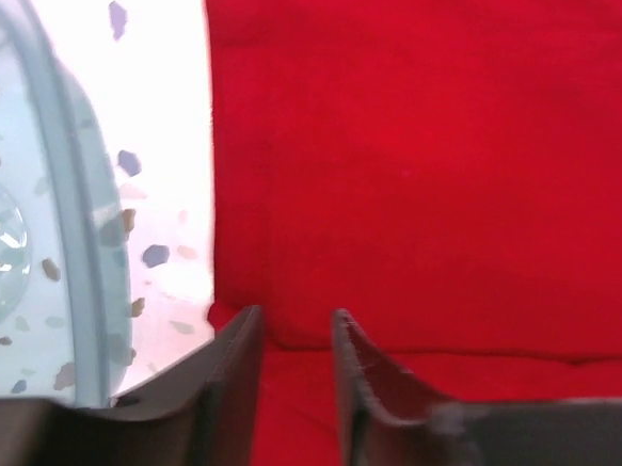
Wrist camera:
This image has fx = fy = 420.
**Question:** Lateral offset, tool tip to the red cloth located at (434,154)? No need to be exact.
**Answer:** 65 mm right.

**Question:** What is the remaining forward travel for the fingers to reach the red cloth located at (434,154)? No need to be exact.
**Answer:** 88 mm.

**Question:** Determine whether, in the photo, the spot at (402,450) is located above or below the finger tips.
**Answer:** Below.

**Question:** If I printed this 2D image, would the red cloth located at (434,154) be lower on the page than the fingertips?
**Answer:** No.

